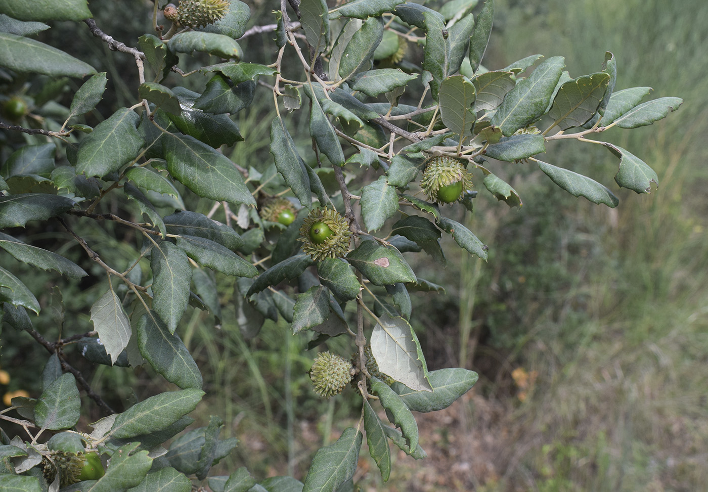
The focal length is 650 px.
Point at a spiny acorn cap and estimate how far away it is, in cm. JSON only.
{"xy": [444, 175], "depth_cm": 30.8}
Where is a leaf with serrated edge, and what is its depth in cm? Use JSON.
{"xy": [156, 412], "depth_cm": 30.4}
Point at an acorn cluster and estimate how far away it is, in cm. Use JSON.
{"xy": [325, 234], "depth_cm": 33.8}
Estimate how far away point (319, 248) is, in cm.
34.0
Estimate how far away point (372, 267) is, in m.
0.306
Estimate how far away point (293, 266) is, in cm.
34.4
